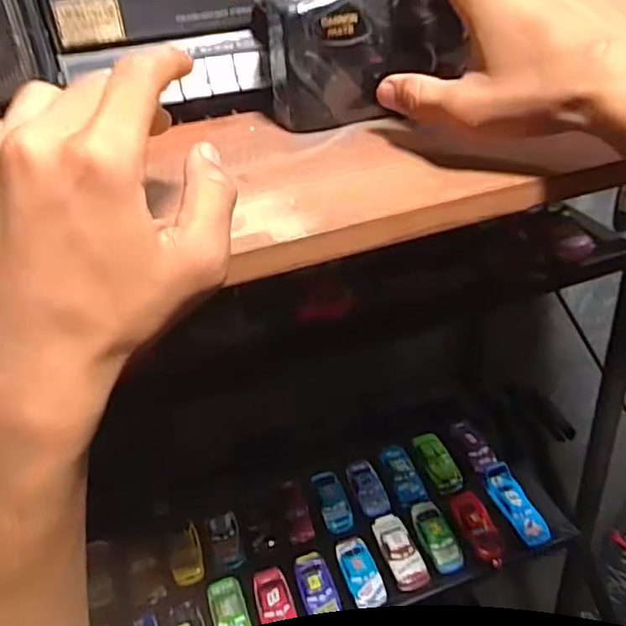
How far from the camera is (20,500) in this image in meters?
0.201

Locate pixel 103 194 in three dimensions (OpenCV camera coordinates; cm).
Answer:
(-6.6, -3.8, 18.8)

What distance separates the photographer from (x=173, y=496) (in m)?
0.808

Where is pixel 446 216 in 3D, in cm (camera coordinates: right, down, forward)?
(6.0, -4.3, 26.8)

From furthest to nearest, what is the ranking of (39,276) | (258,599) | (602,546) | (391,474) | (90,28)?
1. (602,546)
2. (391,474)
3. (258,599)
4. (90,28)
5. (39,276)

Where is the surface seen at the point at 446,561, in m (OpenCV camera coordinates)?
(0.142, 0.266, 0.635)

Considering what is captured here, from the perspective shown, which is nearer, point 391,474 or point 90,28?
point 90,28

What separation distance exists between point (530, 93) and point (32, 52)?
0.813ft

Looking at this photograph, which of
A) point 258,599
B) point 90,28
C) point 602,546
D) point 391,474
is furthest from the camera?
point 602,546

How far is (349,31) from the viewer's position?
30.5 cm

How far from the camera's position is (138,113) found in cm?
19.9

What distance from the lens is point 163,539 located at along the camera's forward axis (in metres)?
0.793

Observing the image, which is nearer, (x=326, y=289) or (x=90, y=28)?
(x=90, y=28)

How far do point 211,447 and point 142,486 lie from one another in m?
0.104

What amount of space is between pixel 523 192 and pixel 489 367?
54.0 centimetres

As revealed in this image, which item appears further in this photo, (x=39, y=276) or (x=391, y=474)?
(x=391, y=474)

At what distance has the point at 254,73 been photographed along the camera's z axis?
353 mm

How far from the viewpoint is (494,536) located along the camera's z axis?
0.675 metres

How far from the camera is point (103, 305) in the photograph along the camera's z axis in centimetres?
19.6

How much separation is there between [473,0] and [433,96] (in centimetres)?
4.2

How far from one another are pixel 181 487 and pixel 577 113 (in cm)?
71.4

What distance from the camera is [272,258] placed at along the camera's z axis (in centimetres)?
25.0
